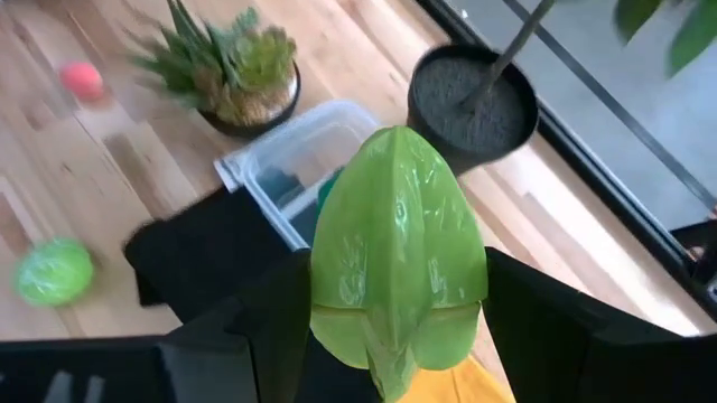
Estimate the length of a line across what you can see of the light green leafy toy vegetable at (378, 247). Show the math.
Actual size ≈ 6.3 cm
Edge pixels: (336, 178), (451, 366)
Size in the image = √((451 - 336)² + (366 - 178)²) = 220 px
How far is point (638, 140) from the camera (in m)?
1.701
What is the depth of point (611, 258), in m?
0.407
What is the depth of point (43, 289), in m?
0.268
